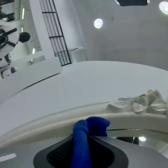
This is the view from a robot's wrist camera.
Quick one: depth of the point at [83, 144]? ~7.0 cm
Which of these is closer to the viewer: the point at [79, 110] or the cloth at [92, 124]? the cloth at [92, 124]
Estimate the distance between the camera and the point at [115, 110]. ~10.3 cm
I'm wondering how far the point at [142, 126] is from the cloth at [92, 124]. ~8.5 cm
Is the point at [142, 126] set back farther from the camera than the point at [122, 135]? no
